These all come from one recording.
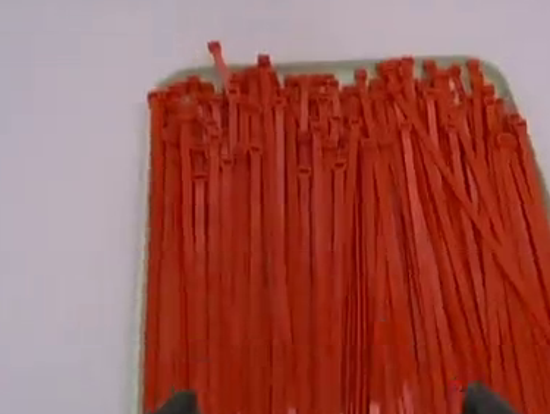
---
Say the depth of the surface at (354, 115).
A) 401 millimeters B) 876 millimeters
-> A
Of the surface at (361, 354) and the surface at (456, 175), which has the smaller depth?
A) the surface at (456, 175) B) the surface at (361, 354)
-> B
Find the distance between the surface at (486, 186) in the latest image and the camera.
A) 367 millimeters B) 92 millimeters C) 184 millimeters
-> A
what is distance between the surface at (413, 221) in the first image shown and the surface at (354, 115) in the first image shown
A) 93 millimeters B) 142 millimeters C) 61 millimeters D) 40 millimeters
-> A
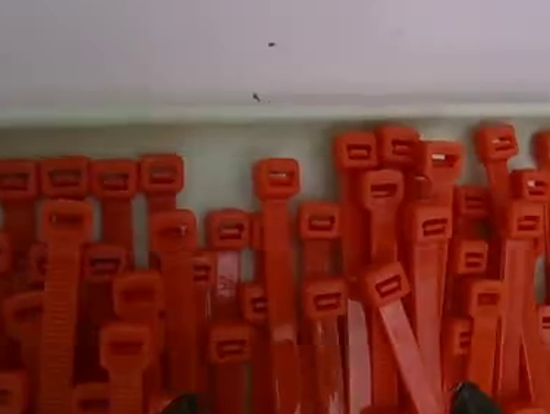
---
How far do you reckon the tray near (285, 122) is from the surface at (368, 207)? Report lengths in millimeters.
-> 26 millimeters
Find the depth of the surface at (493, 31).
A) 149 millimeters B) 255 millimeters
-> A
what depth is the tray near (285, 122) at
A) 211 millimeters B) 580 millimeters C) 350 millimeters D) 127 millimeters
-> D
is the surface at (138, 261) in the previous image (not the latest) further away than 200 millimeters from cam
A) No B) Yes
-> B
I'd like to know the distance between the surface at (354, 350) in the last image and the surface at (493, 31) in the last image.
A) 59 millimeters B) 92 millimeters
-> B
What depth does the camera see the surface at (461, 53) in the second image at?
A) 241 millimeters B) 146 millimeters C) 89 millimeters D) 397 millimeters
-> B
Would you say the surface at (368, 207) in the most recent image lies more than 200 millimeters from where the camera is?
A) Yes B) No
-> B
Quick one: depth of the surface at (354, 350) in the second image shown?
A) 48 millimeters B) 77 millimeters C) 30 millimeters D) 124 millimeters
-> D
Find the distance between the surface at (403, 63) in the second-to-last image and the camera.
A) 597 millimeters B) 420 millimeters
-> B
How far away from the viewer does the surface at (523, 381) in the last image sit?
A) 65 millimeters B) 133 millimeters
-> B
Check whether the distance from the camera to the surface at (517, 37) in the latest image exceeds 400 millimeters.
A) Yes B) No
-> B
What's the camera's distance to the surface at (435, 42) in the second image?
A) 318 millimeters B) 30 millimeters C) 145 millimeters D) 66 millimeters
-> C
